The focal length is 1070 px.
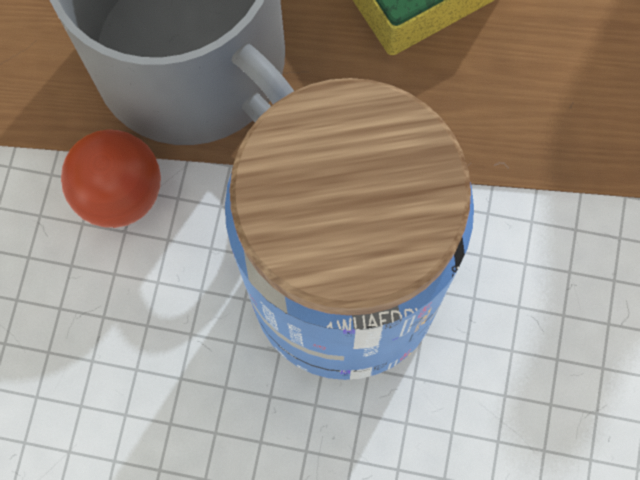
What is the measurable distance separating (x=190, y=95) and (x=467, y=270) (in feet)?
0.476

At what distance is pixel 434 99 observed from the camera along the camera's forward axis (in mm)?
497

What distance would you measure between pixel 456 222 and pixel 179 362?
0.184 metres

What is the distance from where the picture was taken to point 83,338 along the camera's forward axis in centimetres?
47.1

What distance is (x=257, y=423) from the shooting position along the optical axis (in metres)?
0.461

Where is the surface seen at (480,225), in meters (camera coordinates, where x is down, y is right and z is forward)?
(-0.007, 0.073, 0.482)

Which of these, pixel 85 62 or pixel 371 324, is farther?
pixel 85 62

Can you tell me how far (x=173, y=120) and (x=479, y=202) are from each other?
0.142m

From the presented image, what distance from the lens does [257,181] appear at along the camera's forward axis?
0.333 m

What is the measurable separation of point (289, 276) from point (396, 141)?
0.180ft

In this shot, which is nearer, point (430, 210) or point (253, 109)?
point (430, 210)

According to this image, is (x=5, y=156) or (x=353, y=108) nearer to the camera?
(x=353, y=108)

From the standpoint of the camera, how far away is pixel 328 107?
13.33 inches

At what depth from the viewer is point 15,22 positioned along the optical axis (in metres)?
0.509

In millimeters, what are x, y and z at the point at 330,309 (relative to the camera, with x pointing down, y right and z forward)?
(21, 3, 328)

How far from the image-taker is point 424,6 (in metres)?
0.468

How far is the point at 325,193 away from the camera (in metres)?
0.331
